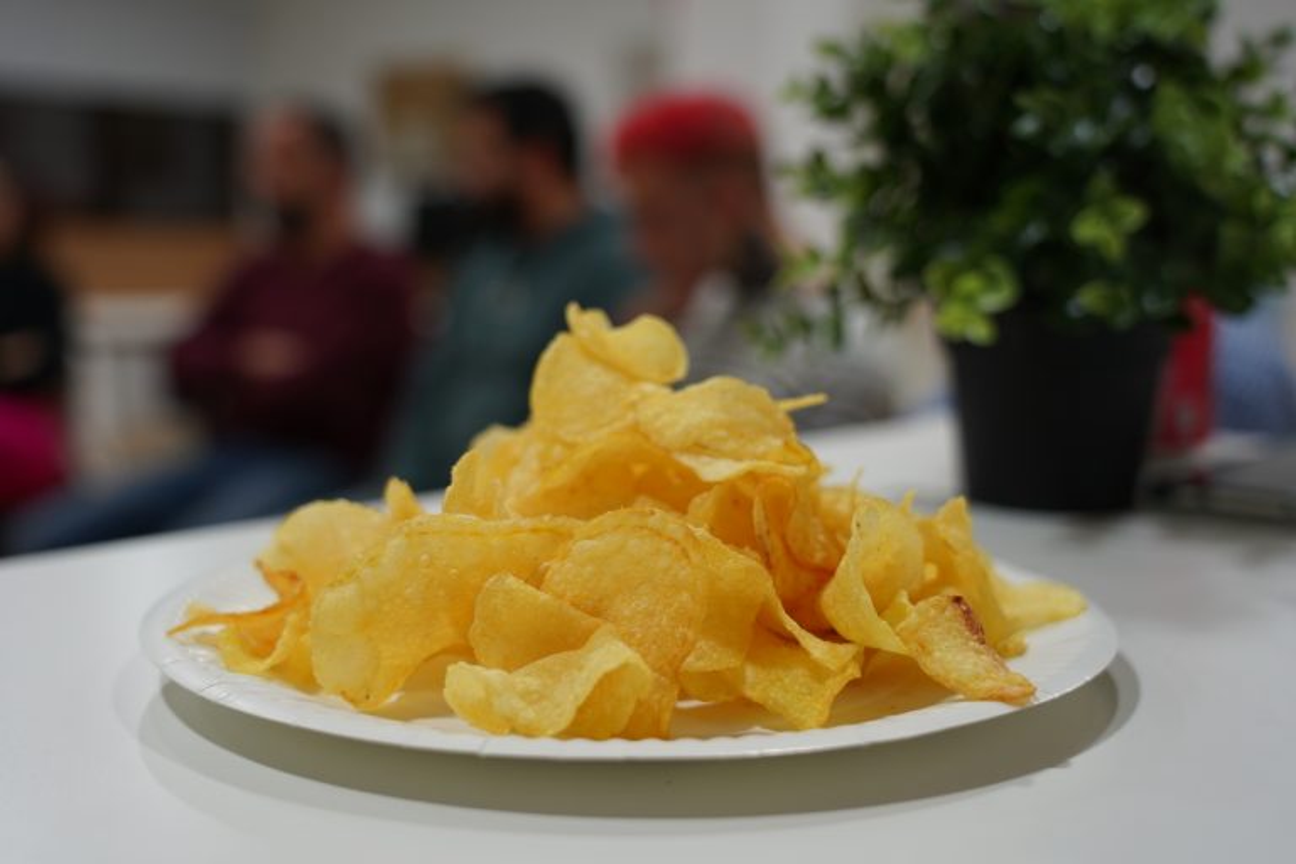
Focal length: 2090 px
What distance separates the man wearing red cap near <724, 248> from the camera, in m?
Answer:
The camera is 3.285 m from the man wearing red cap near <724, 248>.
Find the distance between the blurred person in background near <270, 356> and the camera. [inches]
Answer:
About 156.0 in.
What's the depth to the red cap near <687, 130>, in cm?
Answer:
It's 333.6 cm away.
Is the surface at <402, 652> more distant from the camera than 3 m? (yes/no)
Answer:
No.
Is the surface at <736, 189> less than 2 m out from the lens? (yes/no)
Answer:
No.
